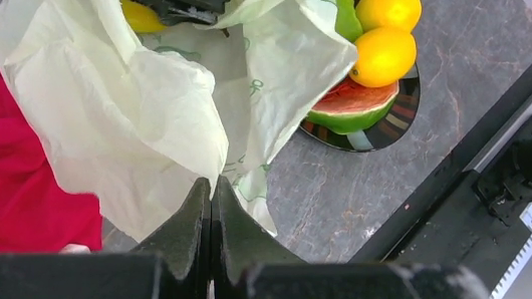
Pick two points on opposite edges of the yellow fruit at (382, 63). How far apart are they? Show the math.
True size ≈ 6.6 cm
Opposite edges: (382, 27), (382, 86)
Apparent size = 86 - 27 = 59 px
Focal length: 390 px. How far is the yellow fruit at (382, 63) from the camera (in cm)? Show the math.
Distance from the camera = focal length × true size / apparent size = 390 × 6.6 / 59 = 43.6 cm
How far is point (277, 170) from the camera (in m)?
0.442
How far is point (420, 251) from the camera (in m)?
0.462
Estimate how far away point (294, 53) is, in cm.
30.8
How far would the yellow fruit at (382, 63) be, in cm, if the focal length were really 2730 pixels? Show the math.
Distance from the camera = focal length × true size / apparent size = 2730 × 6.6 / 59 = 305.4 cm
